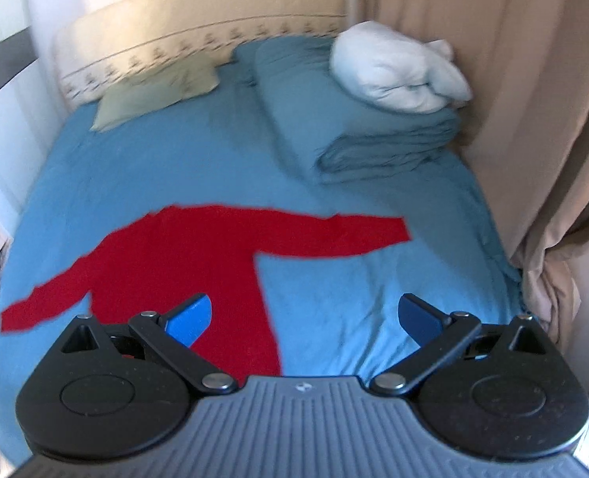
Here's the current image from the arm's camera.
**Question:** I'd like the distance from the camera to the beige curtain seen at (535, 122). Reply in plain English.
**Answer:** 46.2 cm or so.

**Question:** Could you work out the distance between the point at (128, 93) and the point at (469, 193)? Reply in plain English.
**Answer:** Looks like 161.1 cm.

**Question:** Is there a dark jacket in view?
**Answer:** no

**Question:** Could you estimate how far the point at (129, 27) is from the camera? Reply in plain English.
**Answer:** Its depth is about 109.9 cm.

